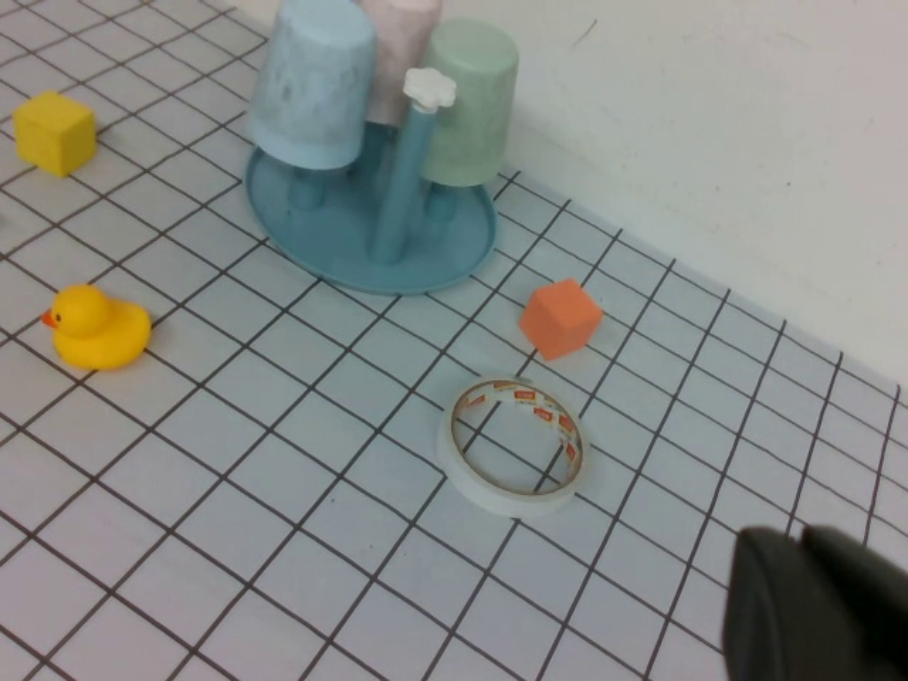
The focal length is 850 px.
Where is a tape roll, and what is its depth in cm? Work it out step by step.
Position in the image: (521, 393)
Opposite edges: (444, 413), (578, 480)
Apparent size = sqrt((578 - 444)**2 + (480 - 413)**2) = 150 px
True size ~ 8.9 cm
Distance from the camera = focal length * true size / apparent size = 850 * 8.9 / 150 = 50.4 cm
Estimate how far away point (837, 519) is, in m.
0.572
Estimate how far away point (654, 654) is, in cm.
46.9
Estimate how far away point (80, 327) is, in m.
0.461
